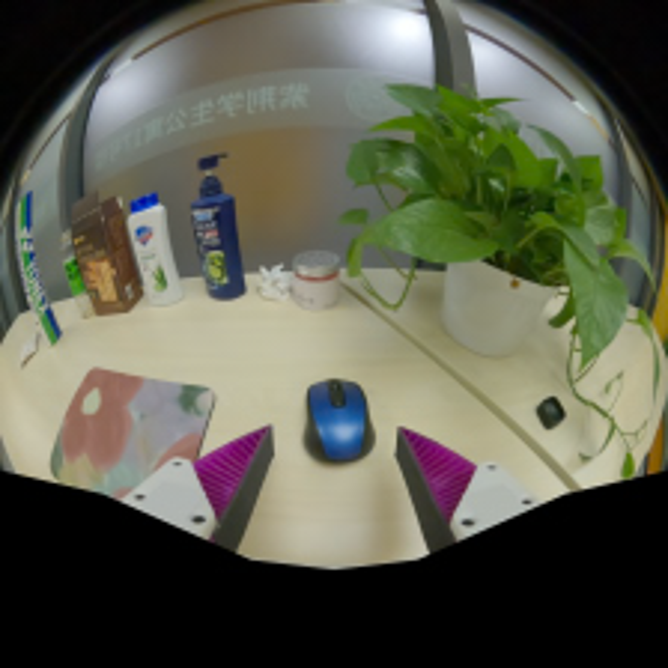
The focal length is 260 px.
(1) In the camera image, which way does the gripper travel when it goes straight from the mouse @ x=338, y=427 over to the mousepad @ x=126, y=442: right or left?
Solution: left
(2) Would nudging the leafy plant @ x=472, y=189 leftward in the camera's view give it more room from the mousepad @ x=126, y=442?
Solution: no
(3) Cutting the photo along a vertical line between the leafy plant @ x=472, y=189 and the mouse @ x=338, y=427, which half, left or right, would the leafy plant @ x=472, y=189 end up in?
Solution: right
(4) If a banner gradually covered the image from the bottom up, which of the mouse @ x=338, y=427 or the leafy plant @ x=472, y=189 would be hidden first?
Solution: the mouse
